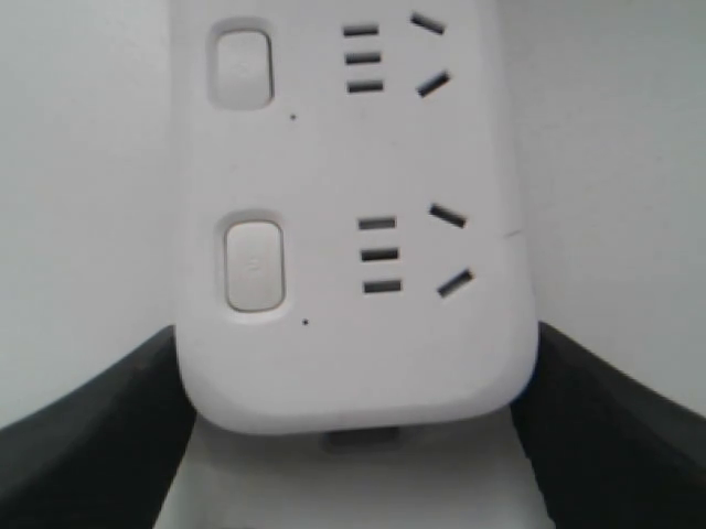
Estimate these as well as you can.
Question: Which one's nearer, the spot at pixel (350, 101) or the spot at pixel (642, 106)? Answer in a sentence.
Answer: Out of the spot at pixel (350, 101) and the spot at pixel (642, 106), closest to the camera is the spot at pixel (350, 101).

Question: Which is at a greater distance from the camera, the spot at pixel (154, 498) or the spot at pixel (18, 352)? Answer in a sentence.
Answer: Ranking the spot at pixel (154, 498) and the spot at pixel (18, 352) by depth, the farther comes out as the spot at pixel (18, 352).

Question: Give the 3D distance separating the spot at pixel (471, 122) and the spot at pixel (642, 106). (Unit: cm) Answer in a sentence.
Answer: The distance separating the spot at pixel (471, 122) and the spot at pixel (642, 106) is roughly 7.4cm.

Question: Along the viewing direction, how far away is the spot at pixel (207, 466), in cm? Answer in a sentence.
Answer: From the viewpoint of this photo, the spot at pixel (207, 466) is 13.0cm away.

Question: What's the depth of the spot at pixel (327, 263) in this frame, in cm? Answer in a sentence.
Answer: Measured from the camera, the spot at pixel (327, 263) is 9.9cm away.

